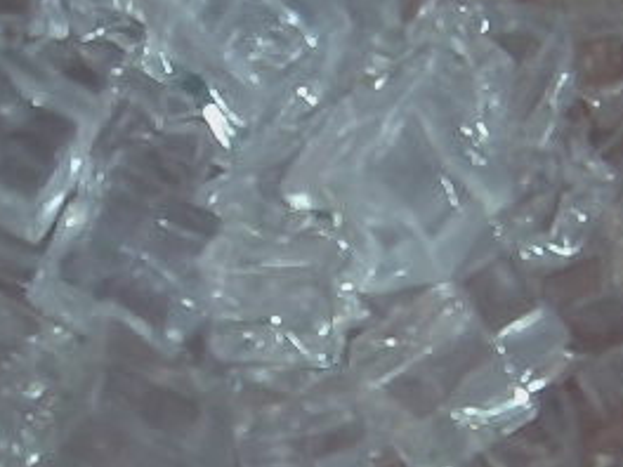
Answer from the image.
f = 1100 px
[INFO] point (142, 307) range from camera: 16.8 cm
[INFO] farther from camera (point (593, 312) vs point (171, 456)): point (593, 312)
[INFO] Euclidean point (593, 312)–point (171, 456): 7.2 cm
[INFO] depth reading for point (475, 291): 17.7 cm
